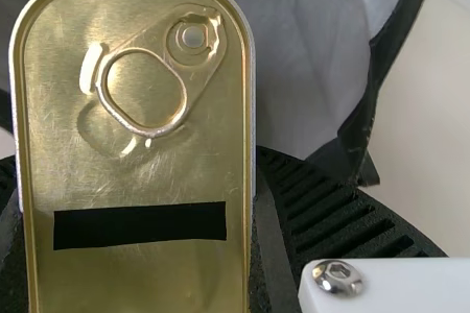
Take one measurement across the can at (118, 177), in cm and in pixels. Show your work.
Actual size ≈ 5.3 cm
Edge pixels: (19, 179), (252, 176)
Size in pixels = √((252 - 19)² + (179 - 176)²) = 233 px
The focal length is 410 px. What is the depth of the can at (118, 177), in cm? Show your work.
Depth = focal length × actual size / size in pixels = 410 × 5.3 / 233 = 9.3 cm
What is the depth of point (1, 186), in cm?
9.7
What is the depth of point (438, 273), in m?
0.062
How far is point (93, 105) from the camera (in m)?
0.092
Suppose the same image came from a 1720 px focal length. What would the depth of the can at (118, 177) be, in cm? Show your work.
Depth = focal length × actual size / size in pixels = 1720 × 5.3 / 233 = 39.1 cm
